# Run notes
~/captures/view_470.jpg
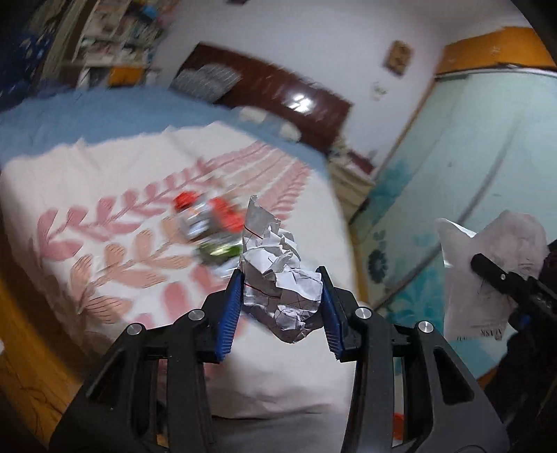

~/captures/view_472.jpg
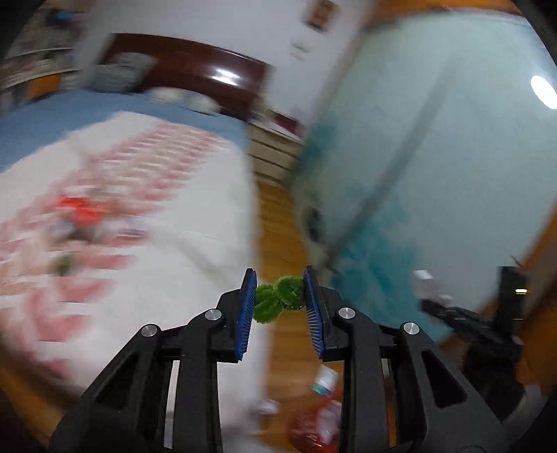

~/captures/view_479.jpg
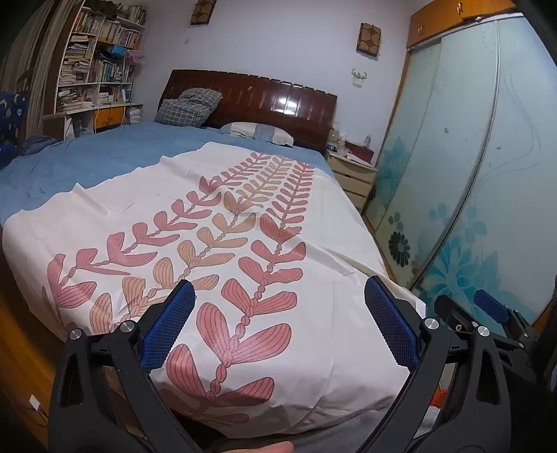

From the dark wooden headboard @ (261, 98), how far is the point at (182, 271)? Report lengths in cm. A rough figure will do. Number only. 200
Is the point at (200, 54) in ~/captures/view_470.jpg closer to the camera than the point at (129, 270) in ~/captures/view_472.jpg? No
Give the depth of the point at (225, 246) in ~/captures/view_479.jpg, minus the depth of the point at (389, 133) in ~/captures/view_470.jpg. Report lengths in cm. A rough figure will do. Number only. -155
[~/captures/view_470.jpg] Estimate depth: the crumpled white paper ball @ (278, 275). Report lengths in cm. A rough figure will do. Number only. 11
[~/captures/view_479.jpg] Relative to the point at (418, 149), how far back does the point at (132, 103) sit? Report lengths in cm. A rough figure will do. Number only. 44
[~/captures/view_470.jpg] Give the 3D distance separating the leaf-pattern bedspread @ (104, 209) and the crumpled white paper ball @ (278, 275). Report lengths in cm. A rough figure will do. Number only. 37
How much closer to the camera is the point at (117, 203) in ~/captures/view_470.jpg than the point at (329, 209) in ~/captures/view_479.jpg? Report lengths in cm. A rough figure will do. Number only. 33
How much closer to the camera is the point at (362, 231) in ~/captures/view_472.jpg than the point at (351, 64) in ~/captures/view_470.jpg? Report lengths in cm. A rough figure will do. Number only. 60
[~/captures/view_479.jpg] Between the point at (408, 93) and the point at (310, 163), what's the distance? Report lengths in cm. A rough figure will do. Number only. 142
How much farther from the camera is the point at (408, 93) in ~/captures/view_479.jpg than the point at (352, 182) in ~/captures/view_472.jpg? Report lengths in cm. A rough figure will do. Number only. 32
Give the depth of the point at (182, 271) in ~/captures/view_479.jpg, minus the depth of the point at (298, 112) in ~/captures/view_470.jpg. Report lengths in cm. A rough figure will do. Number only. -155
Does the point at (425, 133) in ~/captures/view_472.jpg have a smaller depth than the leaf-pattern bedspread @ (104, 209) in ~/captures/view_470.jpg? No
